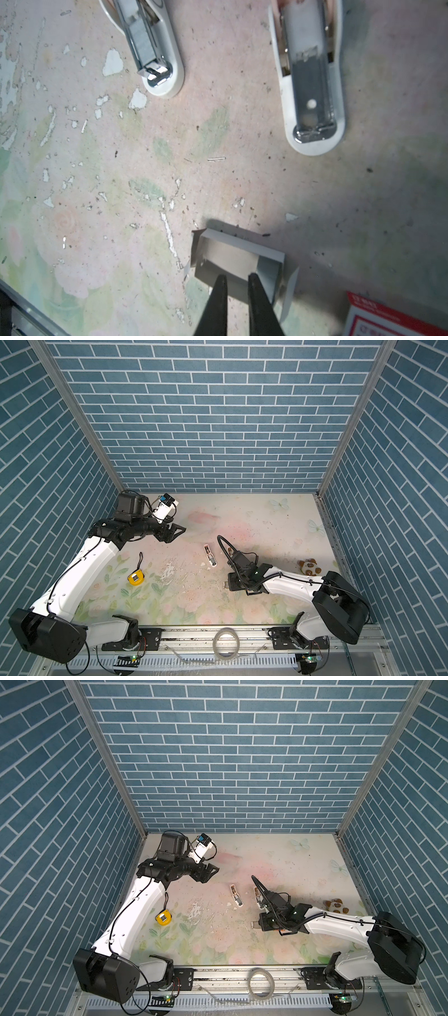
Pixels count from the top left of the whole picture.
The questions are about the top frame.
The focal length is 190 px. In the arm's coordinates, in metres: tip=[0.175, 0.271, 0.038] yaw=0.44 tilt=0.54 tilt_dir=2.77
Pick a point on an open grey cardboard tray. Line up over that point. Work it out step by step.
Open grey cardboard tray: at (252, 248)
Spot straight below the gripper: (244, 264)
Offset right in the image ≈ 0.003 m
Offset up in the image ≈ 0.009 m
Image right, in the arm's axes = (cos(yaw), sin(yaw)) = (cos(0.44), sin(0.44)) = (0.905, 0.426)
Image up, in the arm's axes = (-sin(yaw), cos(yaw)) = (-0.426, 0.905)
Move = offset right * image right + offset up * image up = 0.003 * (0.905, 0.426) + 0.009 * (-0.426, 0.905) = (-0.001, 0.009) m
Goal = tip + move = (0.175, 0.271) + (-0.001, 0.009) = (0.174, 0.280) m
Distance to move = sqrt((-0.001)^2 + 0.009^2) = 0.009 m
Already lined up (within 0.02 m)? 0.009 < 0.02, so yes
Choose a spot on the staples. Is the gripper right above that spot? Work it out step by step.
Staples: at (216, 159)
Spot straight below the gripper: (244, 264)
Offset right in the image ≈ -0.021 m
Offset up in the image ≈ 0.058 m
Image right, in the arm's axes = (cos(yaw), sin(yaw)) = (cos(0.44), sin(0.44)) = (0.905, 0.426)
Image up, in the arm's axes = (-sin(yaw), cos(yaw)) = (-0.426, 0.905)
Move = offset right * image right + offset up * image up = -0.021 * (0.905, 0.426) + 0.058 * (-0.426, 0.905) = (-0.044, 0.044) m
Goal = tip + move = (0.175, 0.271) + (-0.044, 0.044) = (0.131, 0.315) m
Distance to move = sqrt((-0.044)^2 + 0.044^2) = 0.062 m
Lined up (within 0.02 m)? 0.062 >= 0.02, so no
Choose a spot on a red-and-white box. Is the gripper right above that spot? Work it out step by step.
Red-and-white box: at (384, 320)
Spot straight below the gripper: (244, 264)
Offset right in the image ≈ 0.067 m
Offset up in the image ≈ -0.010 m
Image right, in the arm's axes = (cos(yaw), sin(yaw)) = (cos(0.44), sin(0.44)) = (0.905, 0.426)
Image up, in the arm's axes = (-sin(yaw), cos(yaw)) = (-0.426, 0.905)
Move = offset right * image right + offset up * image up = 0.067 * (0.905, 0.426) + (-0.010) * (-0.426, 0.905) = (0.065, 0.019) m
Goal = tip + move = (0.175, 0.271) + (0.065, 0.019) = (0.240, 0.290) m
Distance to move = sqrt(0.065^2 + 0.019^2) = 0.068 m
Lined up (within 0.02 m)? 0.068 >= 0.02, so no
